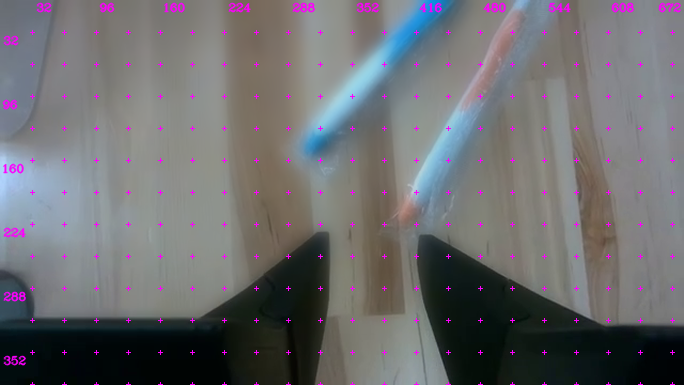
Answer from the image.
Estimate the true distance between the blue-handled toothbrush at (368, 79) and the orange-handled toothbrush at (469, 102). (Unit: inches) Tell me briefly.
Roughly 2.1 inches in a straight line.
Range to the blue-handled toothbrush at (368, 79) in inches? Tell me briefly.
I'd say 6.9 inches.
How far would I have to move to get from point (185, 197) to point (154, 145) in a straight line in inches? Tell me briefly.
About 1.4 inches apart.
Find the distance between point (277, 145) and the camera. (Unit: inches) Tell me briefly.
It's about 7.2 inches away.
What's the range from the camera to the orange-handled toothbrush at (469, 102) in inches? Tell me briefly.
6.9 inches, roughly.
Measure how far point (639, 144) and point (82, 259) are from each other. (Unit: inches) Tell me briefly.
It comes to 11.6 inches.
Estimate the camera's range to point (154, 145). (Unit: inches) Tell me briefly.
7.4 inches.
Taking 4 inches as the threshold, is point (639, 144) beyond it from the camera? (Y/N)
Y
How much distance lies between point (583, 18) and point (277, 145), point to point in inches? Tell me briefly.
I'd say 6.6 inches.
